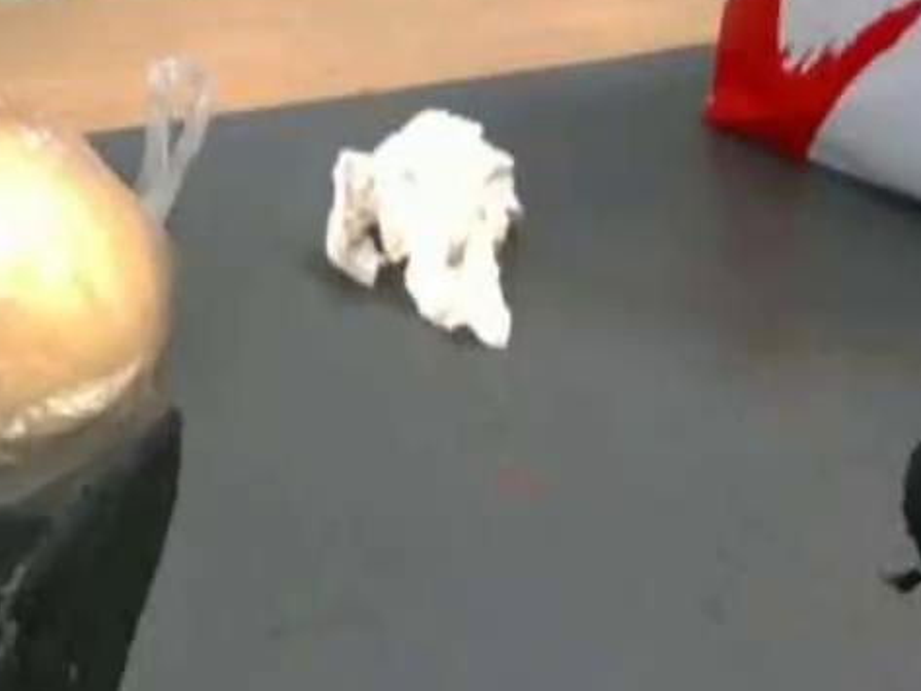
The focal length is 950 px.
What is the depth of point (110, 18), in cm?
57.4
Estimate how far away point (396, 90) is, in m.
0.50
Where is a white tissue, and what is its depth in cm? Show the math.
Location: (425, 203)
Edge pixels: (329, 217), (507, 232)
Span in the image = √((507 − 329)² + (232 − 217)²) = 179 px
Actual span ≈ 6.2 cm
Depth = focal length × actual span / span in the image = 950 × 6.2 / 179 = 32.9 cm
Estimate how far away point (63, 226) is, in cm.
24.3
